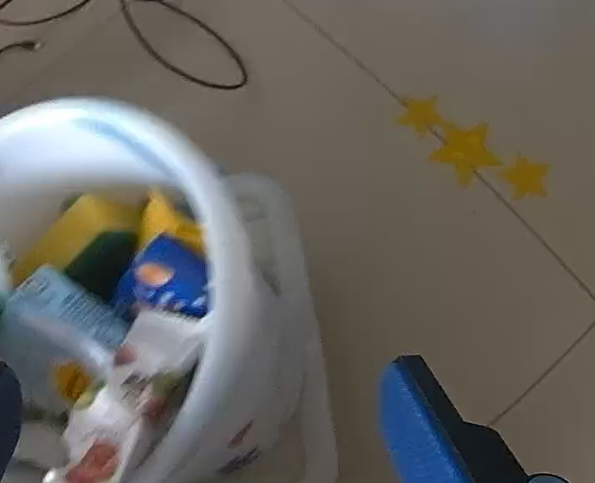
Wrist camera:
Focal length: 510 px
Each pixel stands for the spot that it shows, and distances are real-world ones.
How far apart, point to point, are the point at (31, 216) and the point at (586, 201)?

44.8 centimetres

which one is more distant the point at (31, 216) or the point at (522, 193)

the point at (522, 193)

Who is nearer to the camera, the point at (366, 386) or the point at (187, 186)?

the point at (187, 186)

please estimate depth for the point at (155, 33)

62.5 centimetres

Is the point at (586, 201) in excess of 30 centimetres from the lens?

yes

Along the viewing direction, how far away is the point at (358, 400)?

47.9 centimetres

